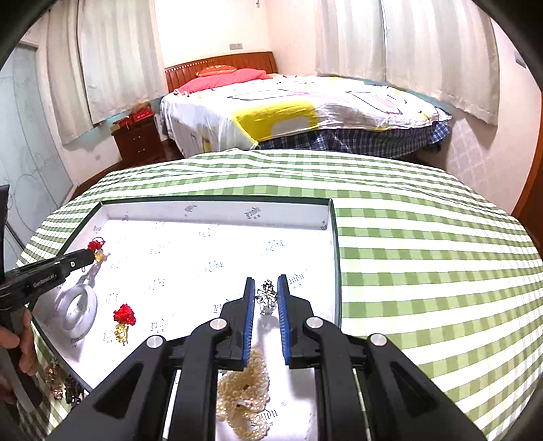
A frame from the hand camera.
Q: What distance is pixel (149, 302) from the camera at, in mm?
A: 163 mm
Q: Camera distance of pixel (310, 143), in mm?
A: 496 mm
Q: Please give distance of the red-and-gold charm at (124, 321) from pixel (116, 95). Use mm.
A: 2458 mm
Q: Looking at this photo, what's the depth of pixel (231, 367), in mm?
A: 62 mm
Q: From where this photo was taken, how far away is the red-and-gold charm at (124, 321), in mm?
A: 143 mm
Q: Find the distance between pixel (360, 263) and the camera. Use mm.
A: 173 mm
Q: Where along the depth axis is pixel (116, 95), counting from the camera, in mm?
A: 1404 mm
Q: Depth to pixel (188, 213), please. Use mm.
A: 231 mm
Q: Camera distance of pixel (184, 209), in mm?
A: 228 mm
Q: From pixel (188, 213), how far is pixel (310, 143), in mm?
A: 397 mm
